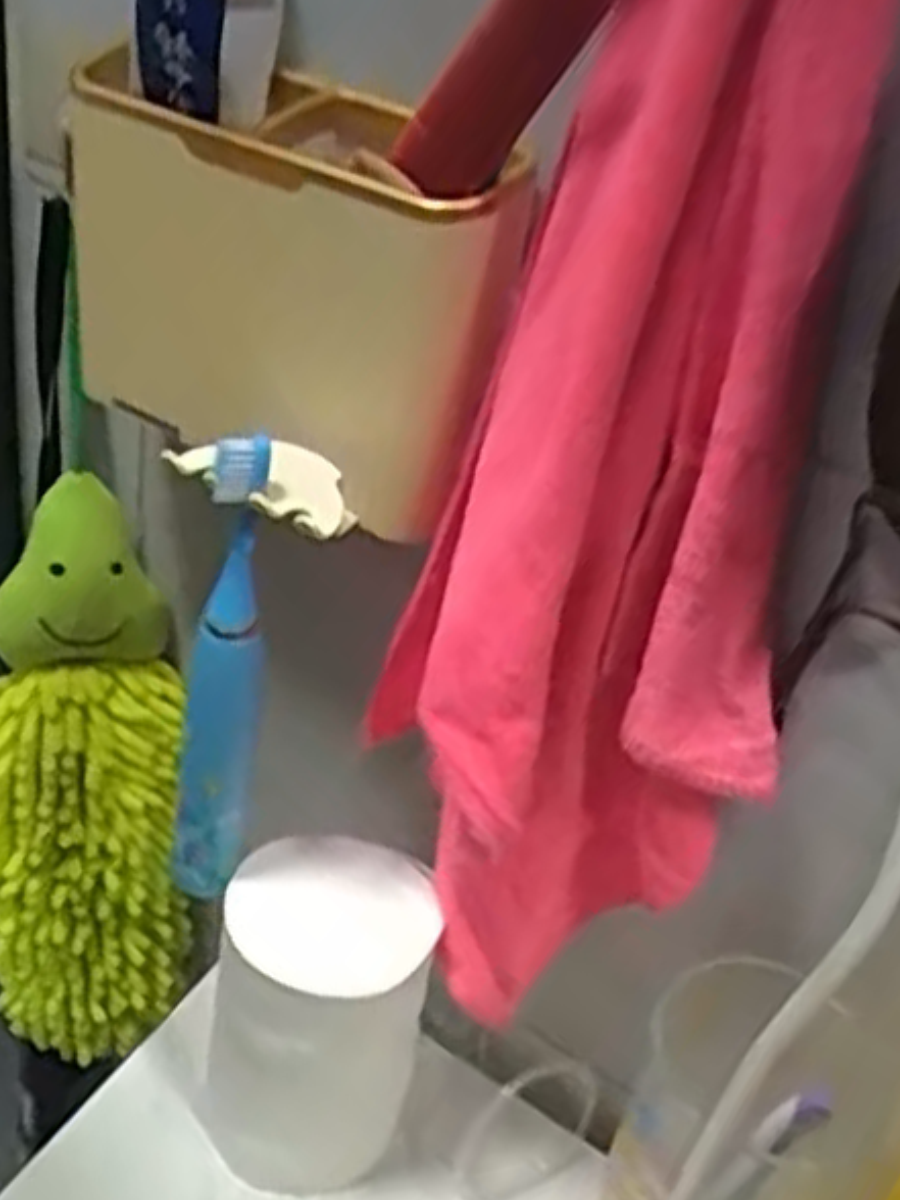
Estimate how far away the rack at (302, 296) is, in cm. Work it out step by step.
Edge pixels: (67, 144), (515, 293)
True size ≈ 15.3 cm
Size in the image = √((515 − 67)² + (293 − 144)²) = 472 px
Focal length ≈ 1350 px
Depth = focal length × true size ÷ size in the image = 1350 × 15.3 ÷ 472 = 43.8 cm
